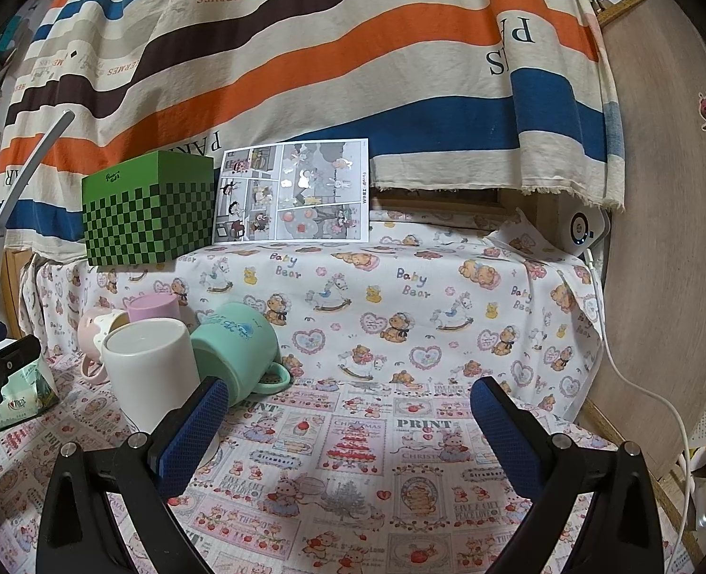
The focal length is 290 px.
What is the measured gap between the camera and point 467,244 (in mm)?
357

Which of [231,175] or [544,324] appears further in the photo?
[231,175]

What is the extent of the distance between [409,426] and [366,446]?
0.159ft

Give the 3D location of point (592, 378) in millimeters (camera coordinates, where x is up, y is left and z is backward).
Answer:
(-113, -302, -260)

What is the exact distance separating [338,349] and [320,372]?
3.7 centimetres

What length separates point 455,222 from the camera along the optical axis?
0.391 meters

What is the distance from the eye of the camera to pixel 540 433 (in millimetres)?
65

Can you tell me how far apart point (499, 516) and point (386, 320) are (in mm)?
219

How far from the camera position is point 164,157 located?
0.839 feet

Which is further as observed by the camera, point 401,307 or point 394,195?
point 394,195

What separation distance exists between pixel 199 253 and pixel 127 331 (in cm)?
15.7

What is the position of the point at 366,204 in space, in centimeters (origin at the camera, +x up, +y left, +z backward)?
(11.2, -1.8, -38.4)

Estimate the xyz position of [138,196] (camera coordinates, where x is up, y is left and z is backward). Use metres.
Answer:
(0.107, 0.249, -0.259)

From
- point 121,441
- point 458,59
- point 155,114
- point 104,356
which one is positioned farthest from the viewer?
point 155,114

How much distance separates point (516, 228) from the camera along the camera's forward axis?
35.5cm

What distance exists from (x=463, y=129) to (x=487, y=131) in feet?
0.089

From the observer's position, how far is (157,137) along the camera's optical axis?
0.340 m

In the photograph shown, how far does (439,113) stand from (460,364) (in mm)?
287

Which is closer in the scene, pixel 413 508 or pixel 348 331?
pixel 413 508

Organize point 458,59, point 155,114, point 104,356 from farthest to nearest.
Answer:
point 155,114, point 458,59, point 104,356

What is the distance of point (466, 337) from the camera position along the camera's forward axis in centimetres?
29.7

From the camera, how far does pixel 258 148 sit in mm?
391

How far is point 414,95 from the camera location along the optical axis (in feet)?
0.931
